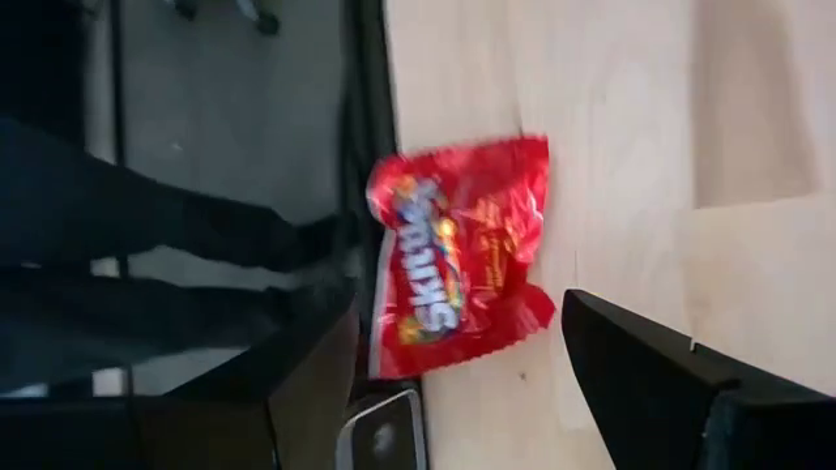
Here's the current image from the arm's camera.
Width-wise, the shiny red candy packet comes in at 0.06m.
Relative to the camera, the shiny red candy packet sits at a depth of 0.15m.
